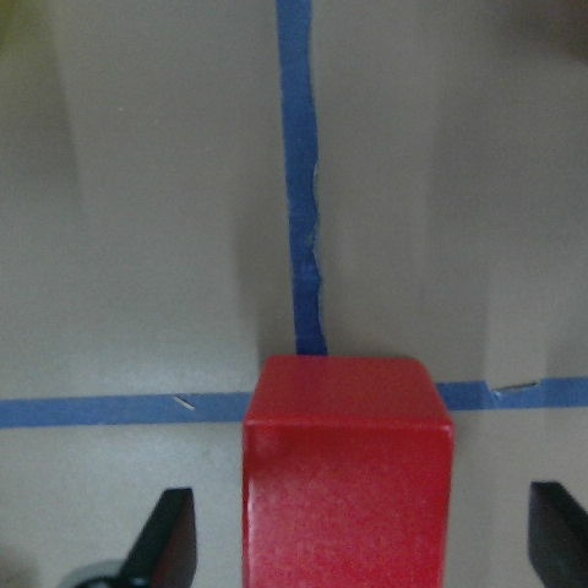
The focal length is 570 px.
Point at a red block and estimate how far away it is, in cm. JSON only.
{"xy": [347, 435], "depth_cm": 13.0}
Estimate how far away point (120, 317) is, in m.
0.179
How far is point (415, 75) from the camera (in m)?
0.160
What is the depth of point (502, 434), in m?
0.181
